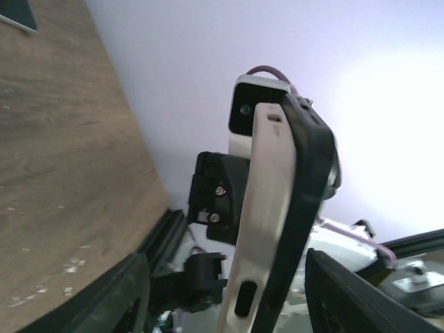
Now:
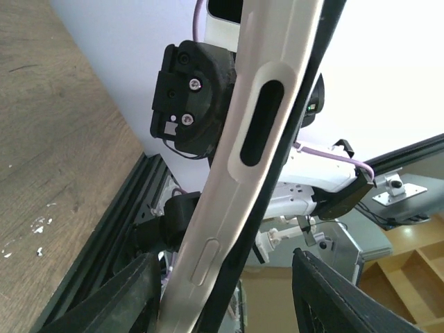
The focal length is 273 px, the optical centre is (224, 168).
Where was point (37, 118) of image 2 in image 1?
[89, 166]
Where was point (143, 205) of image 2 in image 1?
[162, 258]
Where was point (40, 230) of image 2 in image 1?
[72, 270]
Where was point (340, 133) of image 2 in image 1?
[360, 211]
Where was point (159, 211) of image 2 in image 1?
[175, 266]
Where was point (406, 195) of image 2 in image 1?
[428, 284]
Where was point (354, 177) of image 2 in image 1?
[374, 258]
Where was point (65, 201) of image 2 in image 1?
[97, 245]
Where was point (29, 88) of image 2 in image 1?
[87, 141]
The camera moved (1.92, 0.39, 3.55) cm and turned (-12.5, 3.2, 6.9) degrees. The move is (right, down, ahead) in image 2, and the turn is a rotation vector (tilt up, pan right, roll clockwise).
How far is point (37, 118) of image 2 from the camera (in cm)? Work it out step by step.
Same point in image 1: (89, 166)
Lens distortion: small
Without the rotation = (89, 166) rotated by (12.5, -3.2, -6.9) degrees = (64, 123)
Disparity in x = 64 − 37 = 27 px
Pixels from centre = 64 − 224 = -160 px
Depth = (focal length × move right − pixels from centre × move ahead) / disparity = (273 × 1.92 − (-160) × 3.55) / 27 = (524.16 − (-568)) / 27 = 1092.16 / 27 = 40.5 cm
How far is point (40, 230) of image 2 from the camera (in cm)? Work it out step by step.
Same point in image 1: (72, 270)
Lens distortion: small
Without the rotation = (72, 270) rotated by (12.5, -3.2, -6.9) degrees = (71, 226)
Disparity in x = 71 − 40 = 31 px
Pixels from centre = 71 − 224 = -153 px
Depth = (focal length × move right − pixels from centre × move ahead) / disparity = (273 × 1.92 − (-153) × 3.55) / 31 = (524.16 − (-543.15)) / 31 = 1067.31 / 31 = 34.4 cm
